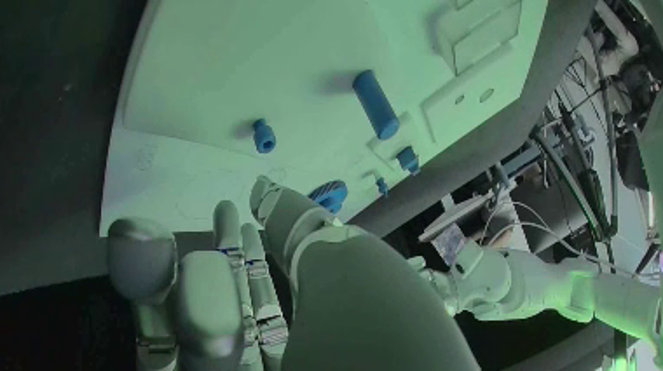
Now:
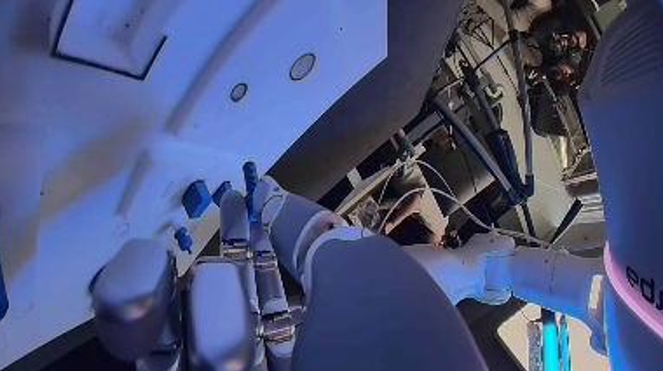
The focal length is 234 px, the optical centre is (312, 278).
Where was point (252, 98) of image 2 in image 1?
[461, 107]
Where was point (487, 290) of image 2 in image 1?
[572, 306]
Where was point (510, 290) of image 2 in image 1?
[592, 310]
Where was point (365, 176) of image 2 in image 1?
[457, 203]
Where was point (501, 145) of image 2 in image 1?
[591, 184]
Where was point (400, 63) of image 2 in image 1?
[524, 102]
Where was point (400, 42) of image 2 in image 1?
[530, 86]
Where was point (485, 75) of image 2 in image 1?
[579, 118]
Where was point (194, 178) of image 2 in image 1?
[410, 144]
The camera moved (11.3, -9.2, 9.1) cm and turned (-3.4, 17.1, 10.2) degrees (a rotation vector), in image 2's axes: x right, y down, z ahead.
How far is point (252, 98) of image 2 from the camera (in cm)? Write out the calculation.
In image 1: (461, 107)
Lens distortion: too large to triangulate
Depth ≈ 14.3 cm
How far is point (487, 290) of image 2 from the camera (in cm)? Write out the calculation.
In image 1: (572, 306)
Lens distortion: too large to triangulate
Depth ≈ 39.4 cm
